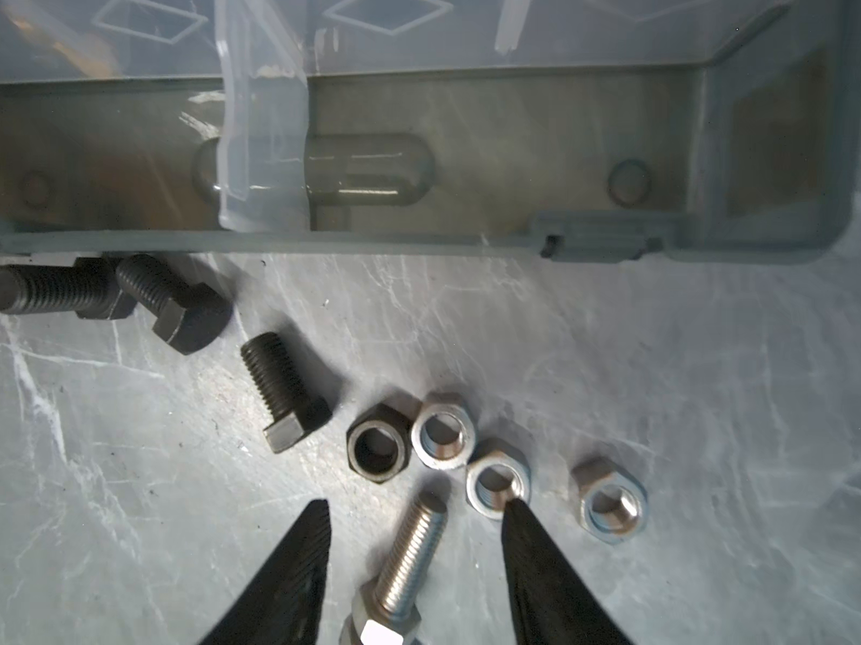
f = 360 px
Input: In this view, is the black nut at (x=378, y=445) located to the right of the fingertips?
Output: no
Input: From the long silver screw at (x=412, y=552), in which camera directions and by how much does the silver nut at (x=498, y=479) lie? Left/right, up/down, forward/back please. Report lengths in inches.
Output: 1.3 in right, 0.9 in up, 0.2 in forward
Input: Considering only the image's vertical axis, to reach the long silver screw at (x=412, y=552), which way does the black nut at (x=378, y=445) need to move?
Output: down
